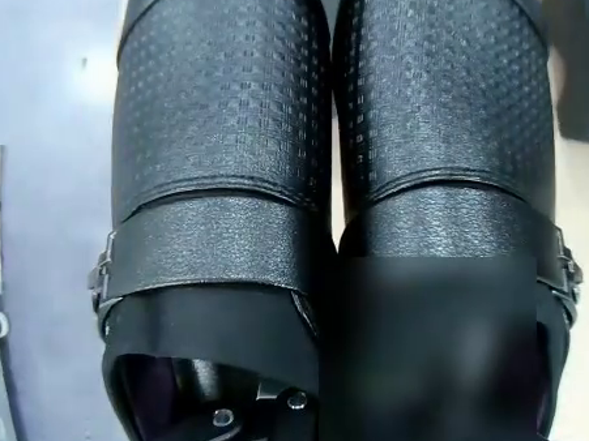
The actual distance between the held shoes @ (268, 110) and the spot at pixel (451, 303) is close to 2.7 inches.
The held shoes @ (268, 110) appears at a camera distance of 4.9 inches.
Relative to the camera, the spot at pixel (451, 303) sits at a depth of 3.9 inches.
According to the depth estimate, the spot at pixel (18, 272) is 55.3 inches from the camera.
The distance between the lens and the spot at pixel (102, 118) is 55.1 inches.
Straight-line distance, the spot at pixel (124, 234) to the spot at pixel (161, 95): 1.6 inches.
